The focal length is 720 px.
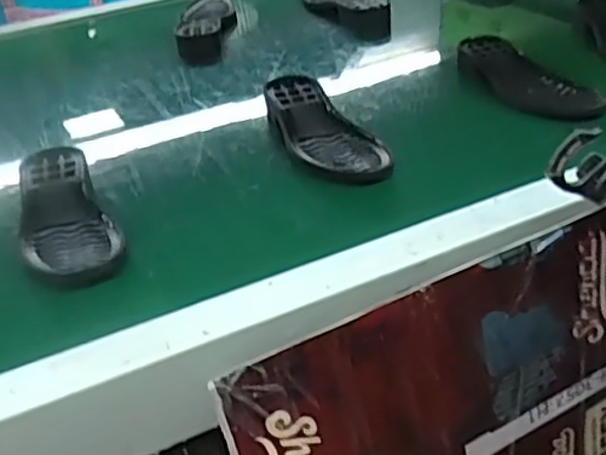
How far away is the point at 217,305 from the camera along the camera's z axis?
0.501m

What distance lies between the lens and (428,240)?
1.782 feet

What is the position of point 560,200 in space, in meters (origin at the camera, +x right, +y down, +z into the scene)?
(0.197, -0.021, 0.553)

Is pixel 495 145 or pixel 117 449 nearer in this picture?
pixel 117 449

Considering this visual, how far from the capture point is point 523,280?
537 mm

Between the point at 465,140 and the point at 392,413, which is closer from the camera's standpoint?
the point at 392,413

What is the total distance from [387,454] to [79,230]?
0.304 metres

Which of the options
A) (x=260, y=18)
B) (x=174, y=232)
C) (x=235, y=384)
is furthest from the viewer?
(x=260, y=18)

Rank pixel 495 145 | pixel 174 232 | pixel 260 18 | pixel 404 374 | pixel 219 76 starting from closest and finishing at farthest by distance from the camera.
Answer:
1. pixel 404 374
2. pixel 174 232
3. pixel 495 145
4. pixel 219 76
5. pixel 260 18

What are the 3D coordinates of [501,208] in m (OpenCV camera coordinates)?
(0.157, -0.015, 0.573)

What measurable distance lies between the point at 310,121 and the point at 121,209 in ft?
0.687

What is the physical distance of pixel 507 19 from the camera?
1.366 m

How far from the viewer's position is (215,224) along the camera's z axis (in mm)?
602

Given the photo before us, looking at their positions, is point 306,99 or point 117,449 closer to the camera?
point 117,449

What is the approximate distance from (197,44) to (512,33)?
0.680 metres

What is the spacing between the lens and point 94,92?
85.7cm

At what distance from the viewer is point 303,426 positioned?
502 mm

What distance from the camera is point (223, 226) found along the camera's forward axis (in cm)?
60.0

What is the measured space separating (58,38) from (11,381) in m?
0.720

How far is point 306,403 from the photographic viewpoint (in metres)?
0.494

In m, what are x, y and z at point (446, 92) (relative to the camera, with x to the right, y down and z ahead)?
(0.157, -0.148, 0.792)

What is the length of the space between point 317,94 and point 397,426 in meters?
0.362

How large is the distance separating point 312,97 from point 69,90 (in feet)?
1.028
